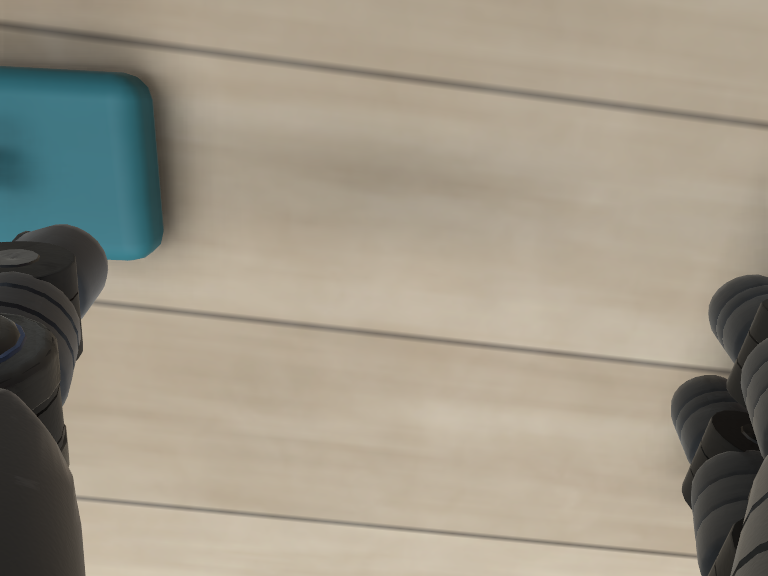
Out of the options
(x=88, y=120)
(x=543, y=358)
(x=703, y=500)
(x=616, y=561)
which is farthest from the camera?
(x=616, y=561)

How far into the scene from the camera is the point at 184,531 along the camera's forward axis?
14.88 inches

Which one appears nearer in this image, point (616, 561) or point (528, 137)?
point (528, 137)

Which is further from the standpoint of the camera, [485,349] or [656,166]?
[485,349]

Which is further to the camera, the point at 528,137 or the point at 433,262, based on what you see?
the point at 433,262

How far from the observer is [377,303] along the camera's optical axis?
1.058ft

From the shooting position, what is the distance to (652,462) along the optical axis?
361mm

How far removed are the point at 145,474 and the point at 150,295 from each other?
124mm

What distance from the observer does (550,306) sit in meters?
0.32

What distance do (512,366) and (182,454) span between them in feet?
0.70

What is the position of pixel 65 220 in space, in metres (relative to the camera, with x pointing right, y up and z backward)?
(-0.152, 0.032, -0.270)

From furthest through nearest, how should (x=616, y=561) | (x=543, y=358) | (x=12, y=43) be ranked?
1. (x=616, y=561)
2. (x=543, y=358)
3. (x=12, y=43)

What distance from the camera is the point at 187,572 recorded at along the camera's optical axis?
390mm

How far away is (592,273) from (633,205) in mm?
42

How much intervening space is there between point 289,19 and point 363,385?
0.666 feet

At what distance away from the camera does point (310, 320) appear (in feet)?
1.07

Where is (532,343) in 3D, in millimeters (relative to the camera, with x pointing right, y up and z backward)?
(87, -33, -331)

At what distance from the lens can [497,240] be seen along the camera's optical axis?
31.0cm

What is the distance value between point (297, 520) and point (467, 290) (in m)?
0.19

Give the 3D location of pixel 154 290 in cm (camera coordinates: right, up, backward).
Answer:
(-13.0, -0.1, -31.9)

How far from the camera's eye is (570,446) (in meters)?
0.36

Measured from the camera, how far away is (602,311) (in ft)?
1.06

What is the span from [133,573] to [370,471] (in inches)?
7.28
